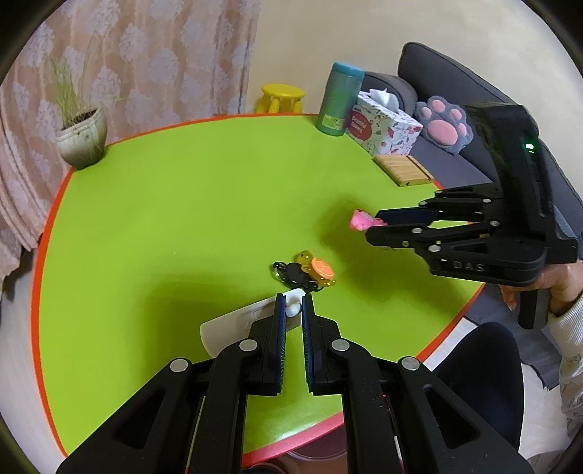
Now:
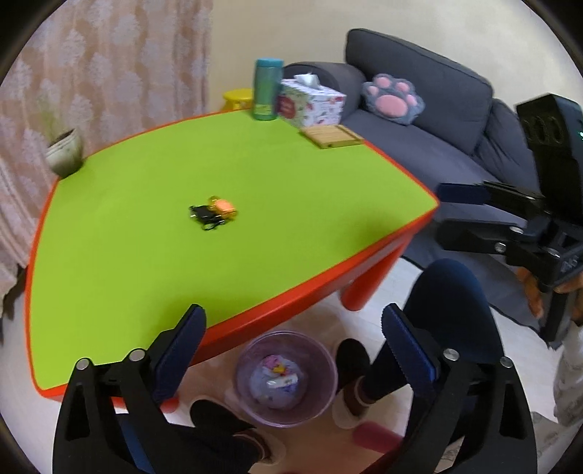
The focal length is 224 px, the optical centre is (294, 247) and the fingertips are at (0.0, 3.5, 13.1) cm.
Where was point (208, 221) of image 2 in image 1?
[299, 286]
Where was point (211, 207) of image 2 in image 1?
[305, 267]
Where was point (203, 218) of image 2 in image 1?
[294, 282]
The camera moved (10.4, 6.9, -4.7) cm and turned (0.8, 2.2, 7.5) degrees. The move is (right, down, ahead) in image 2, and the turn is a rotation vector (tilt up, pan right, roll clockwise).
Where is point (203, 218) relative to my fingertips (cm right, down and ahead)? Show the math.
In image 1: (294, 282)
Lens distortion: too large to triangulate
Depth ≈ 24.6 cm
Right of the camera ≈ -10.6 cm
Down from the camera ≈ -3.4 cm
From the fingertips = (right, down, depth) - fingertips = (-10.6, -3.4, 24.6) - (0.0, 3.5, 13.1) = (-10.6, -6.9, 11.5) cm
Between the fingers? no
